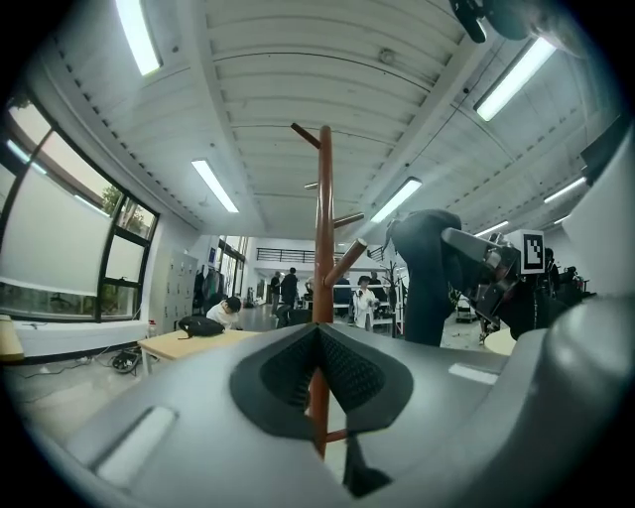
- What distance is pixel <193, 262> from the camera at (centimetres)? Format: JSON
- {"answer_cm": 269.6}
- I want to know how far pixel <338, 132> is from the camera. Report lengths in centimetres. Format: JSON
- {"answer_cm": 131.8}
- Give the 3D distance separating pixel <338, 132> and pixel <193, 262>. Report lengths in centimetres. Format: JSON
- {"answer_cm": 351.5}
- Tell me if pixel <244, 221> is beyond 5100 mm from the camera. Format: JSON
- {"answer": false}
